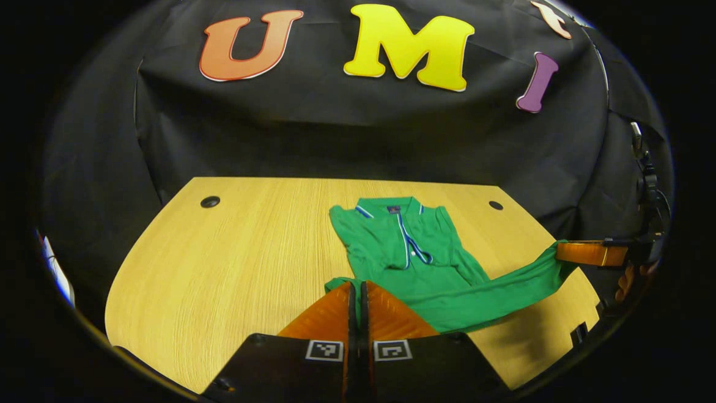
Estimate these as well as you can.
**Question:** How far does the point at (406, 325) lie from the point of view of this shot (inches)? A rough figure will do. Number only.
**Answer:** 3

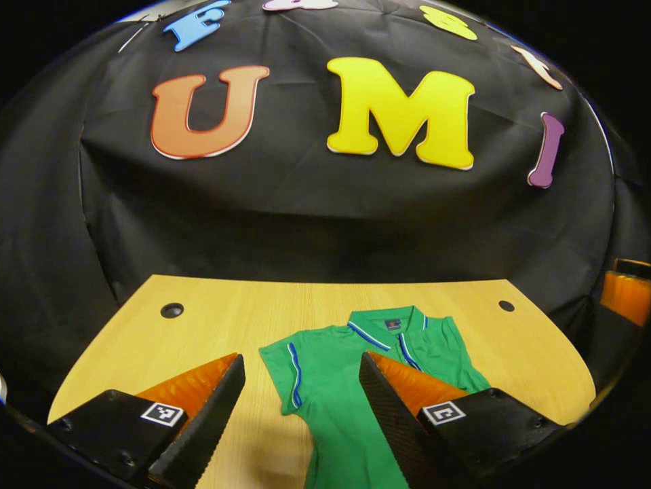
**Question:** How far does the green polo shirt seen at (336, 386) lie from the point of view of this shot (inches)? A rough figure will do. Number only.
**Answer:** 9

